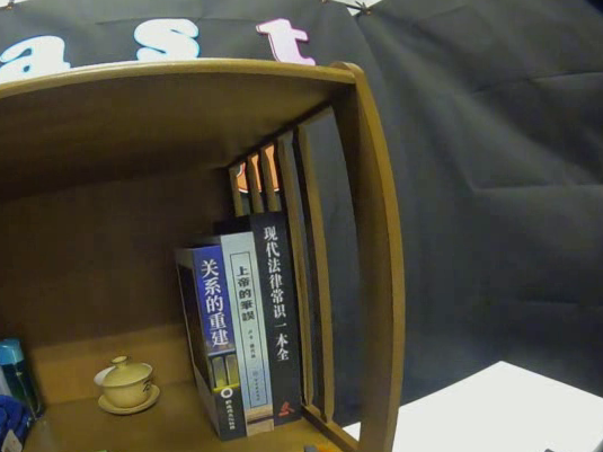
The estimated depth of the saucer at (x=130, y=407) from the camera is 41.8cm.
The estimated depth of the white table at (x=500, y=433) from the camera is 51.7cm.
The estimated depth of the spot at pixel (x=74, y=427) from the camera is 35.9cm.
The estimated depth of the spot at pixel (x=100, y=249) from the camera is 51.2cm.
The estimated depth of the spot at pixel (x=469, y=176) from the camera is 111.6cm.
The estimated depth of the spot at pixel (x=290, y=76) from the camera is 26.8cm.
